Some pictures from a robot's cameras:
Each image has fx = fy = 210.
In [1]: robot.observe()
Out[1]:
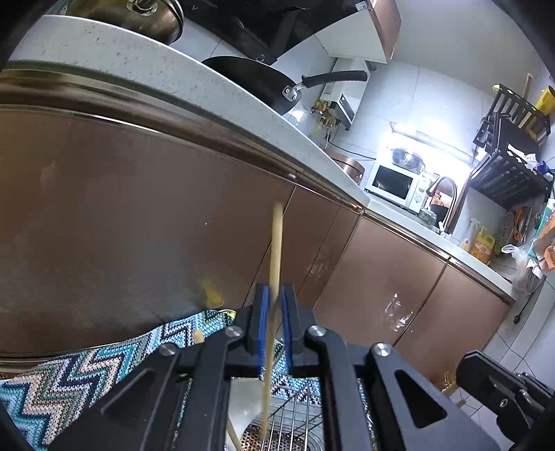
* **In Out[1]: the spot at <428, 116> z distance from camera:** 1.121 meters
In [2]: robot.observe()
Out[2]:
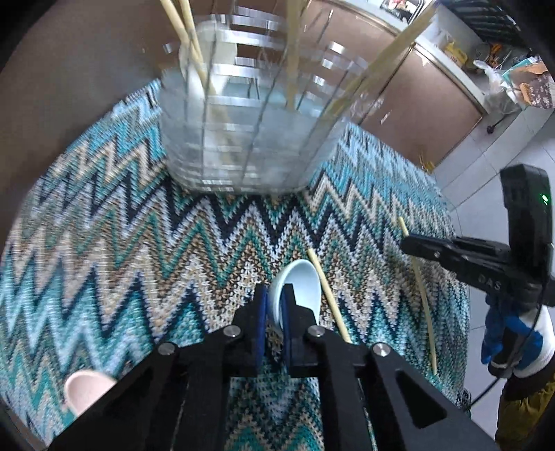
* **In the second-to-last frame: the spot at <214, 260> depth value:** 0.312 meters
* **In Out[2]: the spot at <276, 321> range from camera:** 0.104 meters
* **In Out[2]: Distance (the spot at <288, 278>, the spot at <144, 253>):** 0.106 meters
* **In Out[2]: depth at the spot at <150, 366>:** 0.054 meters
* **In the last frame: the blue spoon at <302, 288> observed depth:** 0.135 meters
